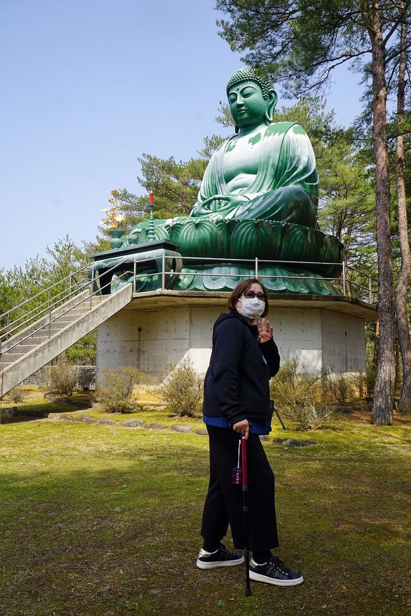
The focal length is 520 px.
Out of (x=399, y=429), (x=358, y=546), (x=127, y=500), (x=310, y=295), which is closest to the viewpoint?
(x=358, y=546)

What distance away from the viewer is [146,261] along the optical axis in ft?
40.0

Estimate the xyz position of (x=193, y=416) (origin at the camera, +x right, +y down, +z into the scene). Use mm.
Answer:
(-234, 2049, 9922)

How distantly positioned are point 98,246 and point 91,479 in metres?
23.5

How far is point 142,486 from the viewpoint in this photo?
498 cm

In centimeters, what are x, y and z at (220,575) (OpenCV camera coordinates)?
(8, 153, 299)

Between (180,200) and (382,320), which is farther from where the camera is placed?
(180,200)

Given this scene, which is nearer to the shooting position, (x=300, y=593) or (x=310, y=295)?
(x=300, y=593)

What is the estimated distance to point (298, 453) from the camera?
22.1ft

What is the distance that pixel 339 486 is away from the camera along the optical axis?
5.01 meters

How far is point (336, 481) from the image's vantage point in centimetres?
519

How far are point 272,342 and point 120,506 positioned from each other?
2047 millimetres

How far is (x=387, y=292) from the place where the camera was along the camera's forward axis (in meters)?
9.69

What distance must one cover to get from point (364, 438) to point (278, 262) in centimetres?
504

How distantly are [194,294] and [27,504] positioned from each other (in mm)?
7270

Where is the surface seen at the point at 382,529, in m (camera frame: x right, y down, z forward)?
(1.27, 1.60, 3.78)

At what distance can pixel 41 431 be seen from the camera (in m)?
8.27

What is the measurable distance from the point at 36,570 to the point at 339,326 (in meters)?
11.2

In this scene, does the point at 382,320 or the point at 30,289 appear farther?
the point at 30,289

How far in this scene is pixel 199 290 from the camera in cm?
1176

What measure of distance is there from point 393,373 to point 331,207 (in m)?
12.6

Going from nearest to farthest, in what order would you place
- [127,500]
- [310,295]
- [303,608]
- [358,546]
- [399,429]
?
[303,608], [358,546], [127,500], [399,429], [310,295]

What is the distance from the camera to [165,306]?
1248 cm
